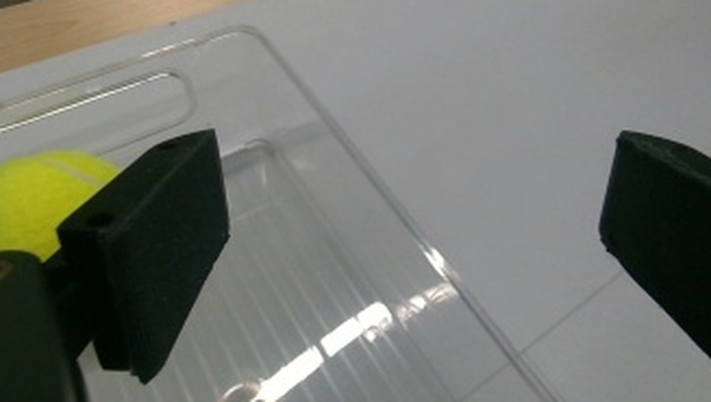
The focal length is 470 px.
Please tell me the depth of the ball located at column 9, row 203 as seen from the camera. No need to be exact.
17 centimeters
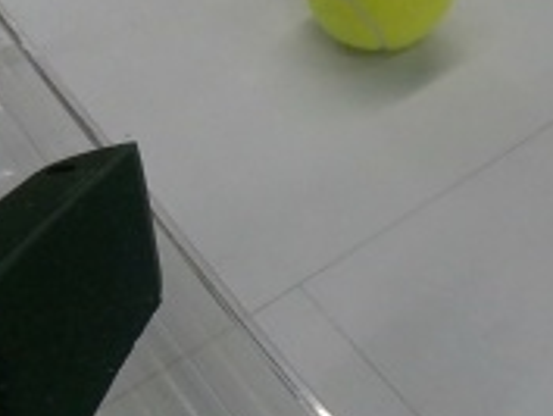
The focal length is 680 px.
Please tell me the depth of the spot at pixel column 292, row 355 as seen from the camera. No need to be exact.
21 centimeters
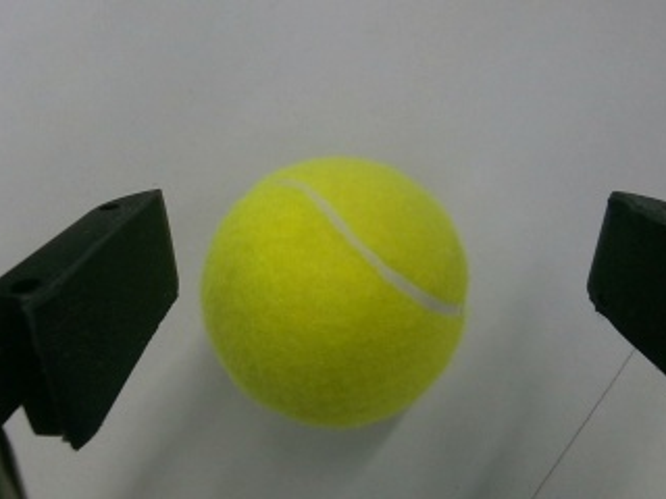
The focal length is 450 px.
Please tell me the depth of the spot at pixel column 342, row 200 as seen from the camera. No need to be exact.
9 centimeters
